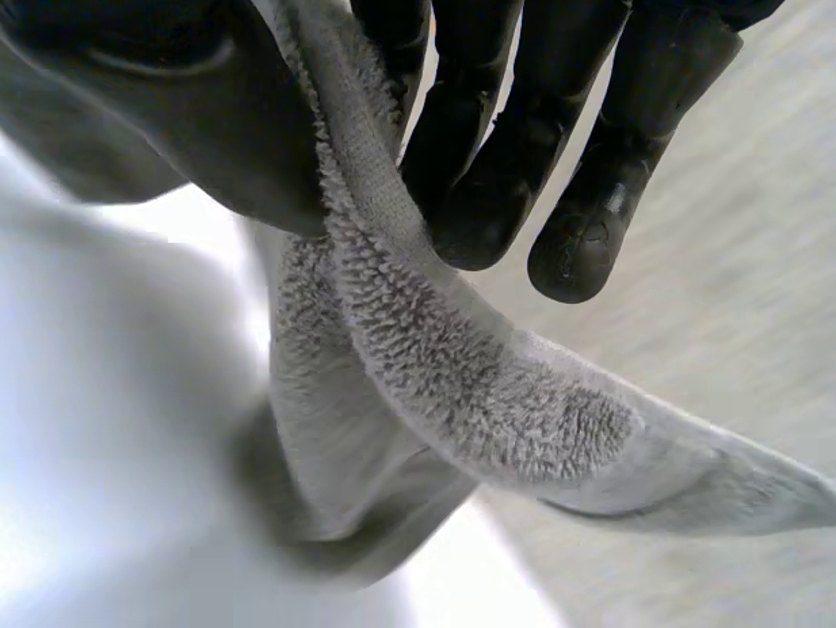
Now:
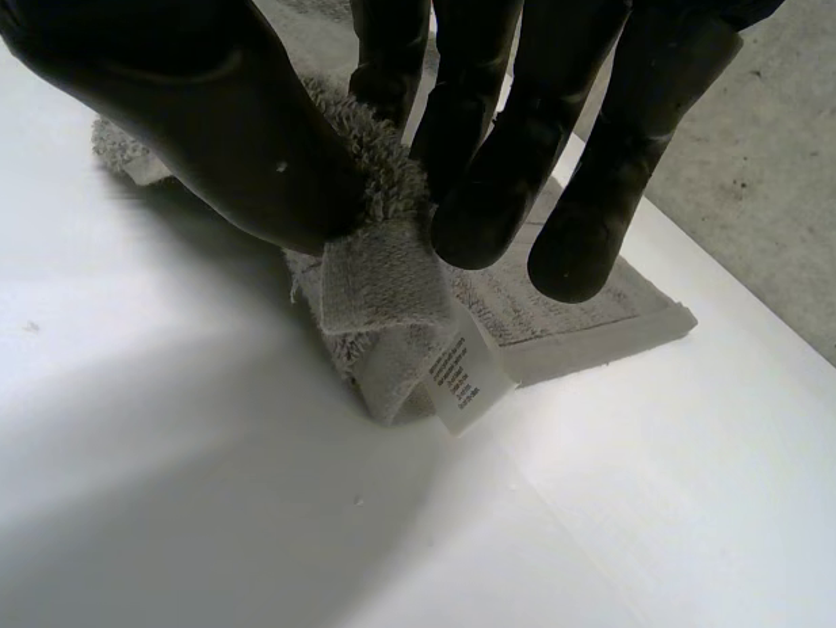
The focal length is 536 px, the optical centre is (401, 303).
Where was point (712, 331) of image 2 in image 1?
out of view
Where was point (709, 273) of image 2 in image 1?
[477, 546]
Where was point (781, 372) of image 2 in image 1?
out of view
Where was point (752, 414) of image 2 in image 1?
out of view
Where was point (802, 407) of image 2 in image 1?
out of view
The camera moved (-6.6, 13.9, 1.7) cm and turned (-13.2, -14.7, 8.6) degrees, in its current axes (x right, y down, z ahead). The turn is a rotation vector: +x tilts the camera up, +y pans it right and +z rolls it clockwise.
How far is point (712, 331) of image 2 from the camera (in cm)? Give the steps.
Same point in image 1: out of view, so can't triangulate
Depth ≈ 47.3 cm
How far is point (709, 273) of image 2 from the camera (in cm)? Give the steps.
Same point in image 1: (477, 546)
Lens distortion: small
Without the rotation = (477, 546) rotated by (13.2, 14.7, -8.6) degrees = (642, 398)
Shift in y = 398 − 273 = 125 px
Pixels from centre = 398 − 303 = 95 px
Depth = (focal length × move down − pixels from centre × move ahead) ÷ shift = (536 × 13.9 − 95 × 1.7) ÷ 125 = (7450.4 − 161.5) ÷ 125 = 7288.9 ÷ 125 = 58.3 cm
